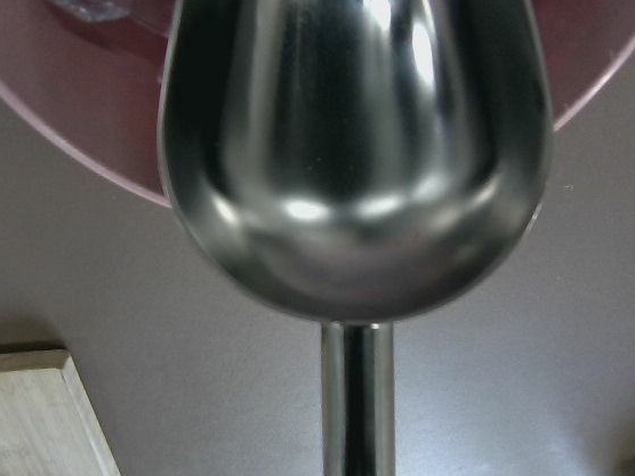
Prompt: Please identify which of the spot at pixel <250, 145> and the spot at pixel <541, 425> is nearest the camera.
Response: spot at pixel <250, 145>

Prompt: depth of the spot at pixel <517, 467>
Use inches.
Response: 17.4

Prompt: Which one is deeper in the image, the spot at pixel <418, 417> or the spot at pixel <59, 429>?
Response: spot at pixel <418, 417>

Prompt: What's the depth of the spot at pixel <559, 416> in this frame, in inches?
Response: 16.0

Prompt: How far is the spot at pixel <250, 145> from the spot at pixel <517, 467>, in inches?
Response: 17.3

